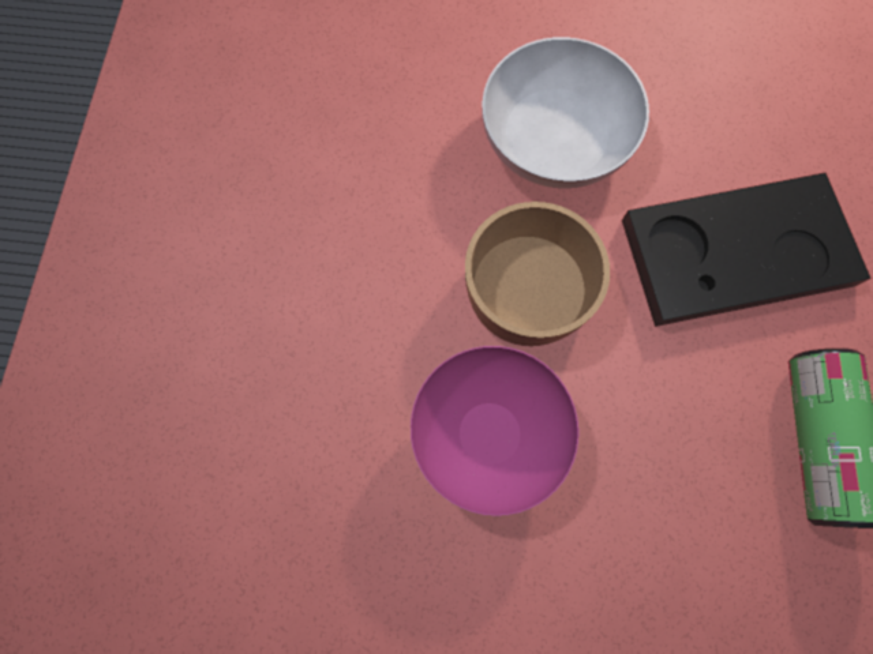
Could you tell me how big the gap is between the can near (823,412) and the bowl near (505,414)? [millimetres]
approx. 181 millimeters
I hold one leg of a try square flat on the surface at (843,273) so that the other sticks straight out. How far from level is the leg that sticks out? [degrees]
approx. 90 deg
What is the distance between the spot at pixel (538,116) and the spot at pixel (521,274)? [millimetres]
approx. 160 millimeters
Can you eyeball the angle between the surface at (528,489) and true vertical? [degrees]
approx. 38 deg
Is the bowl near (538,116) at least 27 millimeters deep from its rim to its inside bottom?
yep
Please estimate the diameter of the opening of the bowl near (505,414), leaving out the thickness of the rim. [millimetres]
approx. 126 millimeters
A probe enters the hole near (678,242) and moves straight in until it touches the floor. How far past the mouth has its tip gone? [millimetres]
approx. 9 millimeters
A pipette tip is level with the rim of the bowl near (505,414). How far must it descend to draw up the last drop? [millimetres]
approx. 46 millimeters
